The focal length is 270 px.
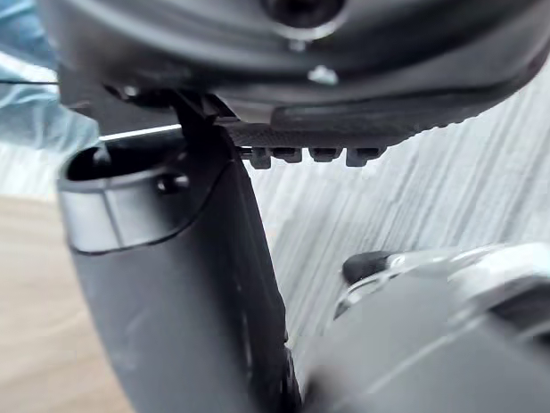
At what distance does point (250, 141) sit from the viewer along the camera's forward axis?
0.248 ft

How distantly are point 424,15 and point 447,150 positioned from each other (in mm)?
619

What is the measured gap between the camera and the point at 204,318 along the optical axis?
4.9cm

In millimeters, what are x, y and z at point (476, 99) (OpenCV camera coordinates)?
(38, -20, 51)

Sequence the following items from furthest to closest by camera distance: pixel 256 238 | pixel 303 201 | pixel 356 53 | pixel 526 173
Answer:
pixel 303 201 > pixel 526 173 > pixel 256 238 > pixel 356 53

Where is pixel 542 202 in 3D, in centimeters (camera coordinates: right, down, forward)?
(48.5, -0.8, 47.4)

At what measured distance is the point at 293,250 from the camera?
697mm

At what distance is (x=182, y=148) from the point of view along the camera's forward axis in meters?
0.05

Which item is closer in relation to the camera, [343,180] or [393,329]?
[393,329]

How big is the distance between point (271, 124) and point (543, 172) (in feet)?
2.11

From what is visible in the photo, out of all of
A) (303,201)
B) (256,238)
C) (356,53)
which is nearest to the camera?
(356,53)

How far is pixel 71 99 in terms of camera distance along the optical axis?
0.174ft

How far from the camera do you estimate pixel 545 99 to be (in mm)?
483

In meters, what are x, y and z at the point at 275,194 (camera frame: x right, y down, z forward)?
(0.003, -0.034, 0.739)

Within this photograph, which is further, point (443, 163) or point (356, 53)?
point (443, 163)

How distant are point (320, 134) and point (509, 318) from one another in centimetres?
6.1

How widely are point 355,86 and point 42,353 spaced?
41.2 centimetres

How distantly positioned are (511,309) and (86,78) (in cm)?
10.1

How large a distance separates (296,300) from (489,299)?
651mm

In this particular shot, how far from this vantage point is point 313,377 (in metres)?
0.07

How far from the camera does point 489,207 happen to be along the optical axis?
1.674ft

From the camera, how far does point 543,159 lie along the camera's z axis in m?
0.48

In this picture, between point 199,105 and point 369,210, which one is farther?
point 369,210
